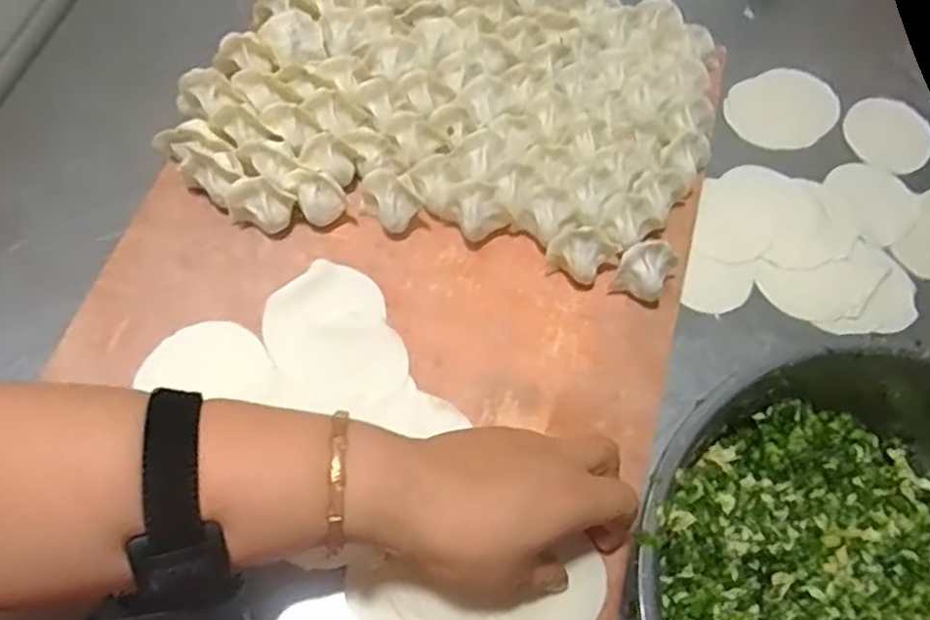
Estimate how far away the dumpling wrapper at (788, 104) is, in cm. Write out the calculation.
Endpoints: (723, 109), (840, 109)
Real span ≈ 9.4 cm
Span in pixels = 840 - 723 = 117 px
Focal length ≈ 710 px
Depth = focal length * real span / span in pixels = 710 * 9.4 / 117 = 57.0 cm
